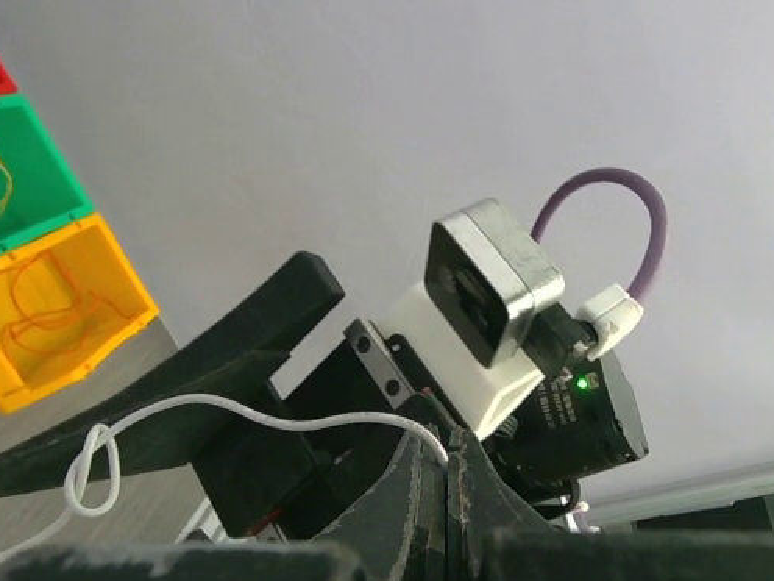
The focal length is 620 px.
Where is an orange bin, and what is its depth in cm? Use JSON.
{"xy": [46, 310], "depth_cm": 62.0}
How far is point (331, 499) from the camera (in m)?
0.23
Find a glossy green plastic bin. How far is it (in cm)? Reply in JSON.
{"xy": [19, 192], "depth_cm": 60.4}
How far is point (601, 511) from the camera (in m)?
0.89
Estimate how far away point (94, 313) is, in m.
0.66
